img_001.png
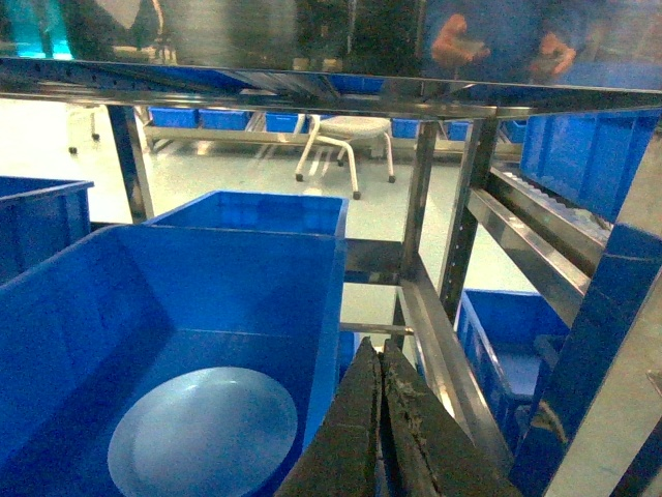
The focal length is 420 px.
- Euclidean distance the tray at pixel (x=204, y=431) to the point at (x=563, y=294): 16.6 inches
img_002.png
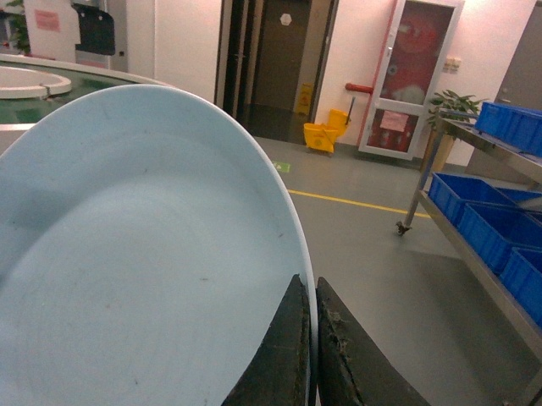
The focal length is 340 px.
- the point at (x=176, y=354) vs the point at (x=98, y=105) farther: The point at (x=98, y=105)
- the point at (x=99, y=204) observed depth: 6.0 inches
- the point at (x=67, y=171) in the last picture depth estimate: 6.0 inches
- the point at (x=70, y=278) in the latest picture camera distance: 5.6 inches
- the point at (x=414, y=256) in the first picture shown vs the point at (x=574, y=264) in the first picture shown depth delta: 19.1 inches
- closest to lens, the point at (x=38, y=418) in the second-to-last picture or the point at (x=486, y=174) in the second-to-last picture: The point at (x=38, y=418) in the second-to-last picture
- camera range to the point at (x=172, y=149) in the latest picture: 5.4 inches
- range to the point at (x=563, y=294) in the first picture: 17.8 inches
